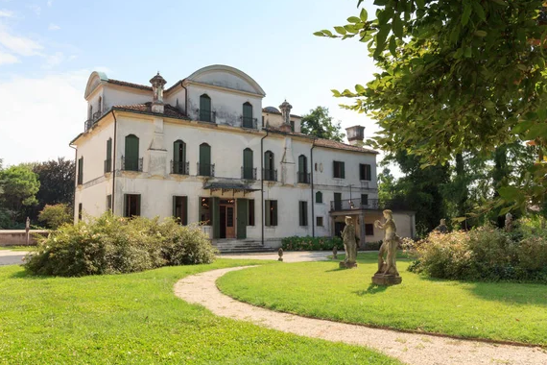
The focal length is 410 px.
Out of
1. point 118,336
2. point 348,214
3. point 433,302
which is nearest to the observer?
point 118,336

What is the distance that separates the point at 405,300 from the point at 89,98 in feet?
90.4

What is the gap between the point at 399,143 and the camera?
4009 mm

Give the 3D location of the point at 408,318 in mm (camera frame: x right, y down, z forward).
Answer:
(2272, 2290, 6840)

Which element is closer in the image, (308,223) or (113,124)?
(113,124)

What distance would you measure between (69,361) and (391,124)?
4467 mm

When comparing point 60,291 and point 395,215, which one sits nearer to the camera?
point 60,291

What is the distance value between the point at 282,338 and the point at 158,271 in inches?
370

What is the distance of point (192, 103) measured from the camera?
27142 millimetres

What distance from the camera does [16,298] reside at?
8.83 metres

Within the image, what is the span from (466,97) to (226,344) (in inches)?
167

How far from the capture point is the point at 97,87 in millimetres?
27699

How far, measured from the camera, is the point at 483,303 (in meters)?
8.16

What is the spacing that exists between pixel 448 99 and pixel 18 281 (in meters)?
12.5

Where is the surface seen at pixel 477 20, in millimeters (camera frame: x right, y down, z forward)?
(1223, -970, 2450)

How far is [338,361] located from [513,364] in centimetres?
212

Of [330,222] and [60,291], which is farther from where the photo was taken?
[330,222]

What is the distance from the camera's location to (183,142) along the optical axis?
87.3 feet

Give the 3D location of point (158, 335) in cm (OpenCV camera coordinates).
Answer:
(-163, 218, 577)

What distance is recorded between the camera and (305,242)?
28597mm

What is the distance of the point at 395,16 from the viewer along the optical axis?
2.18 metres

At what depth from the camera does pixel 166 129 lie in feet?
85.1

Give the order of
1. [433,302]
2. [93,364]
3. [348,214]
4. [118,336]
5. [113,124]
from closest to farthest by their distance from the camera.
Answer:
[93,364]
[118,336]
[433,302]
[113,124]
[348,214]
